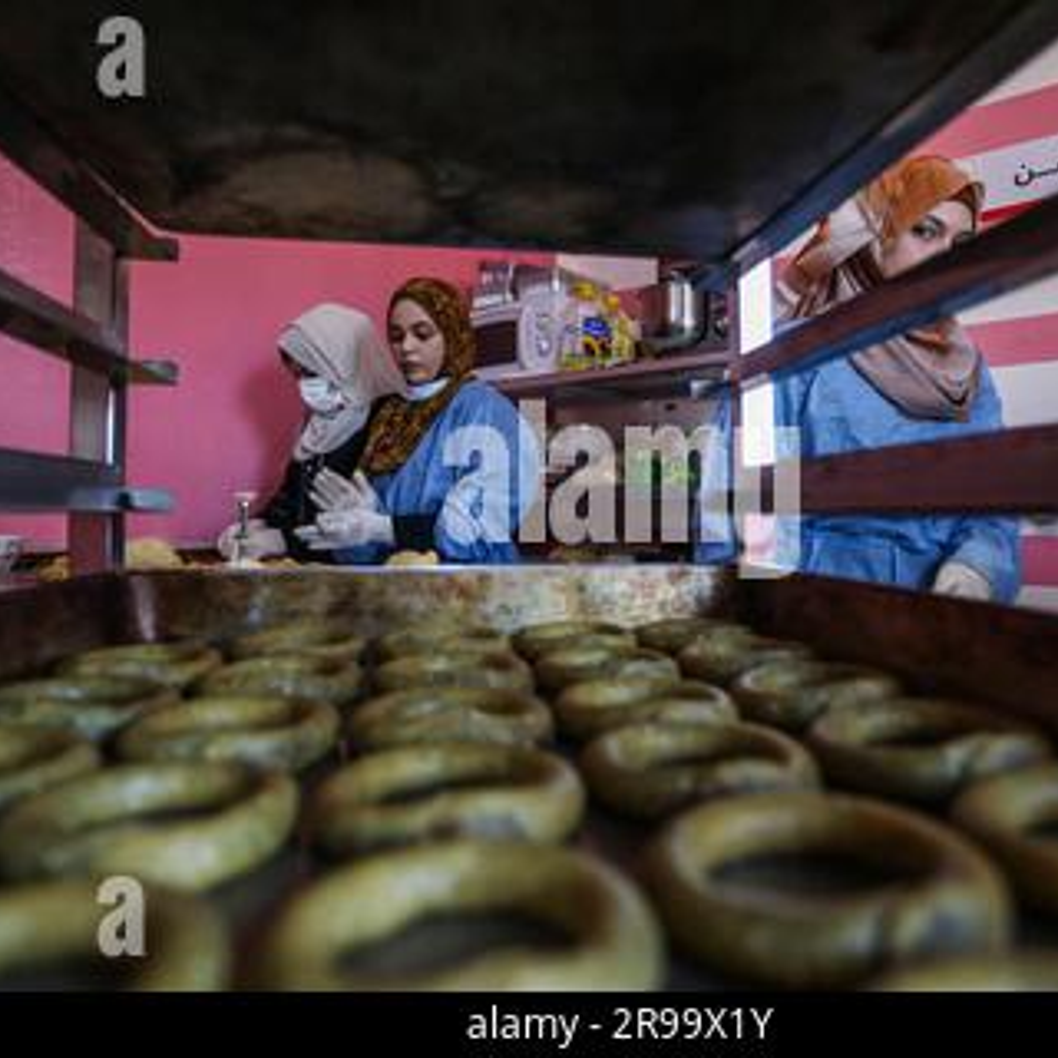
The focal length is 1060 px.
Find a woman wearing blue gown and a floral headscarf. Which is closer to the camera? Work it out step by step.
Woman wearing blue gown: at (887, 395), depth: about 157.2 cm
Floral headscarf: at (457, 368), depth: about 200.1 cm
Depths: 157.2 < 200.1
Closer: woman wearing blue gown
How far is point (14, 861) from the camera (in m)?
0.584
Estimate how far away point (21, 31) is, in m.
0.717
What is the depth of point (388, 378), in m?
2.091
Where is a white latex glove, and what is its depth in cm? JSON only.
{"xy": [345, 530], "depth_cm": 187.8}
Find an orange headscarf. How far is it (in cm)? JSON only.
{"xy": [854, 272], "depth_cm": 154.3}
